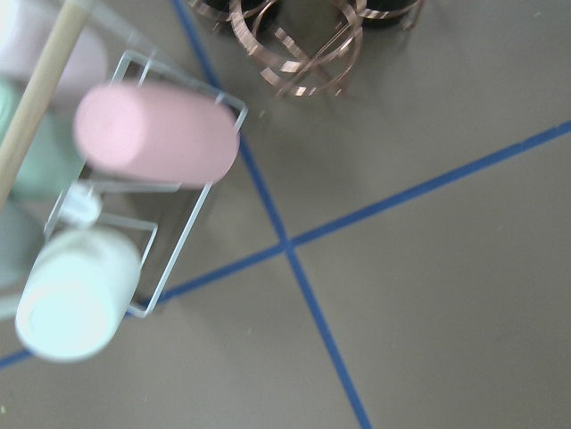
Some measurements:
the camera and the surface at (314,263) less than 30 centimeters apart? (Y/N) N
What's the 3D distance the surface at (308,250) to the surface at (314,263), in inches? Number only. 0.5
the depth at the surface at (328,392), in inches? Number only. 15.5
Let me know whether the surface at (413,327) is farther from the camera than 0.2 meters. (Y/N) Y
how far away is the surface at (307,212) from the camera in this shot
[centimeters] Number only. 39.2
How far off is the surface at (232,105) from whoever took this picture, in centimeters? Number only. 39.7
